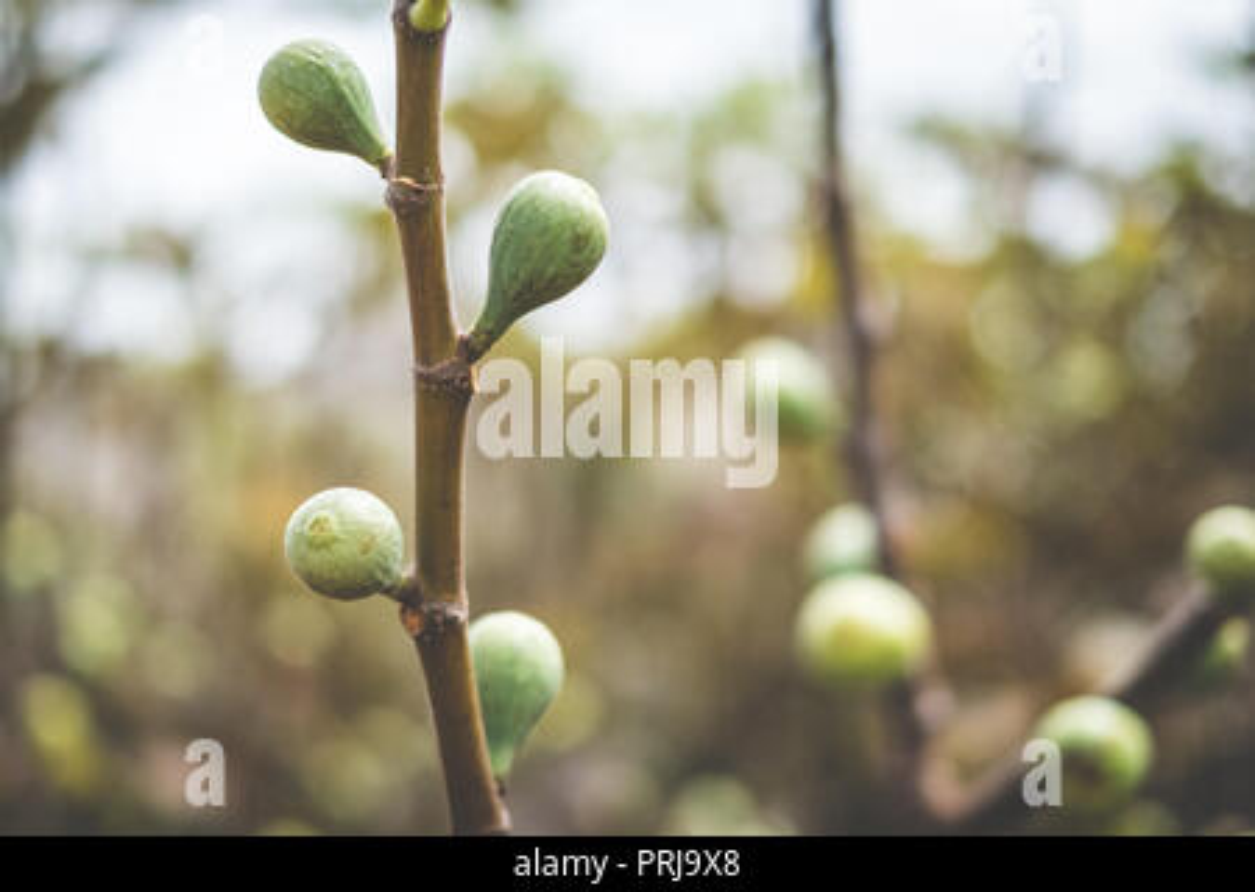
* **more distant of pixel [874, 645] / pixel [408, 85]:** pixel [874, 645]
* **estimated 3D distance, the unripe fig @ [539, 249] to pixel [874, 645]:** 8in
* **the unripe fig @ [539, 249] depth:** 13in
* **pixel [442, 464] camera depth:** 13in
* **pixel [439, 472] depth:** 13in
